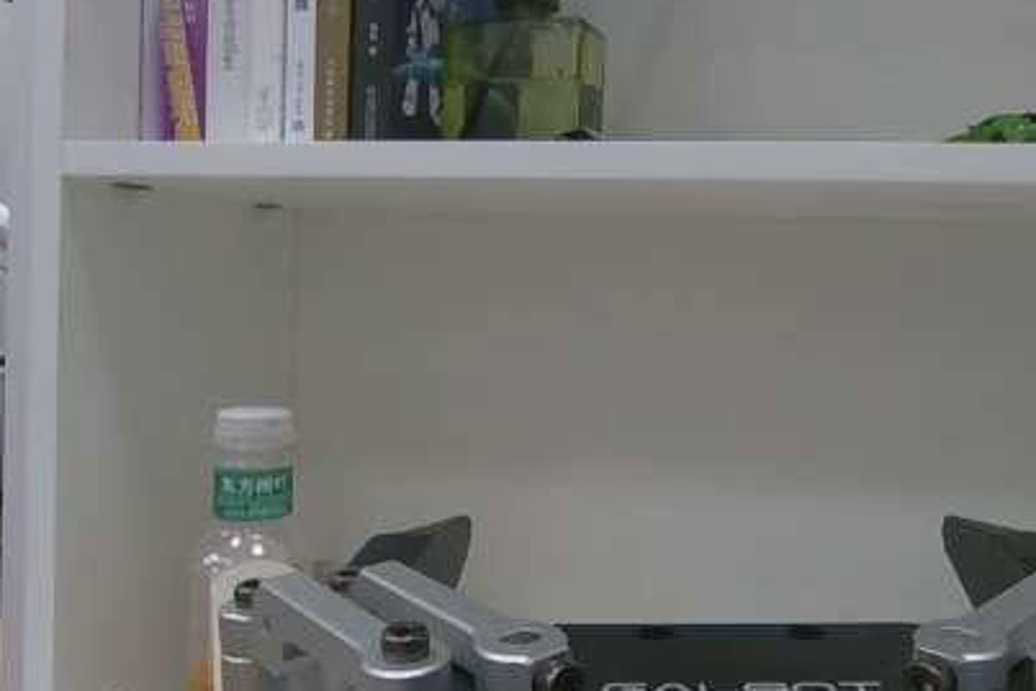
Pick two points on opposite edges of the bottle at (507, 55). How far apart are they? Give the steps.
True size ≈ 9.4 cm
Opposite edges: (446, 55), (602, 55)
Size in pixels = 602 - 446 = 156 px
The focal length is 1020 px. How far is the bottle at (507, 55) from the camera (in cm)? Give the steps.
Distance = focal length * true size / size in pixels = 1020 * 9.4 / 156 = 61.5 cm
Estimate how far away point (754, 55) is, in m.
0.701
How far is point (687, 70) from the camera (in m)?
0.710
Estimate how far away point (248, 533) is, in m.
0.533
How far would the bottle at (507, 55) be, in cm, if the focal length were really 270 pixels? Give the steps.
Distance = focal length * true size / size in pixels = 270 * 9.4 / 156 = 16.3 cm
